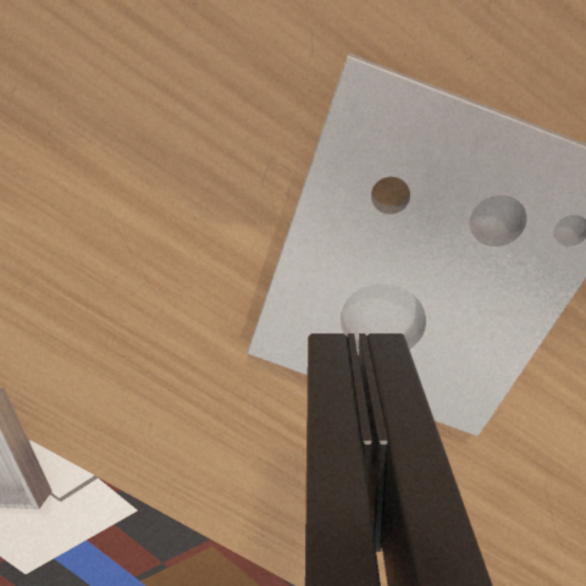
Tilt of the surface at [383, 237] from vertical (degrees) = 90
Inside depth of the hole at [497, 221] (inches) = 0.3
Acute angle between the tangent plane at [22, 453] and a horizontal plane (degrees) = 90
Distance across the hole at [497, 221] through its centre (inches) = 0.7
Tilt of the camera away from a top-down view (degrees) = 30
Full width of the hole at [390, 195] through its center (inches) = 0.5
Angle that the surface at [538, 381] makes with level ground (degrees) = 0
